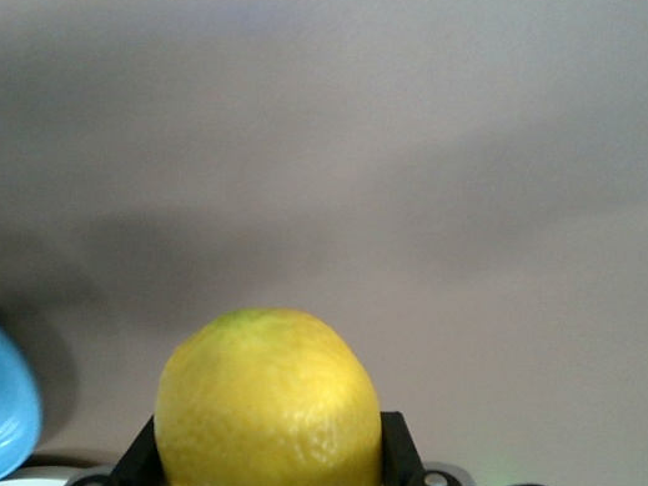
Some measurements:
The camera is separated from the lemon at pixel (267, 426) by 11.9 centimeters.
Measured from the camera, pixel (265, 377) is 12.6 centimeters away.
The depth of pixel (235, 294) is 29.5 centimeters.
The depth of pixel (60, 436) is 35.1 centimeters.
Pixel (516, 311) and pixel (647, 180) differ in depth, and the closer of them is pixel (647, 180).
